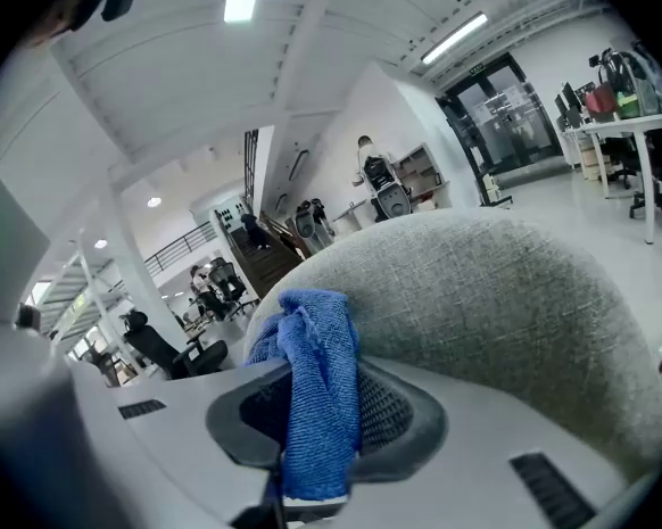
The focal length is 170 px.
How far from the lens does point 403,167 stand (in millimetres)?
2352

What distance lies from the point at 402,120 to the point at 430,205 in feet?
4.597

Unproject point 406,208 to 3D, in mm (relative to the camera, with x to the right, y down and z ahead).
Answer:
(914, -679, 1938)

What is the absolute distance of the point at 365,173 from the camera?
6.325ft

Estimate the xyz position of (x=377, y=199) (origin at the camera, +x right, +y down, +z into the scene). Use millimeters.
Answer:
(574, -812, 2040)

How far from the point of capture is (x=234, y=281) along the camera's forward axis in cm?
325.0

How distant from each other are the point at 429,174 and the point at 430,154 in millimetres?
284

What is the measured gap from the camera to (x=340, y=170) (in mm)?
3578

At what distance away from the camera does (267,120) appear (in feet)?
6.532

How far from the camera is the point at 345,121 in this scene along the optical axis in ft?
9.023

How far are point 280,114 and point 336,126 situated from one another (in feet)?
4.679

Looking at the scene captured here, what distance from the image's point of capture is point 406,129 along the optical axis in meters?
2.045

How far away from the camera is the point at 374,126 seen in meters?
2.403

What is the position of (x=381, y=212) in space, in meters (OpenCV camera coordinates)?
(0.651, -0.677, 2.123)

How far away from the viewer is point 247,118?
1.782 metres
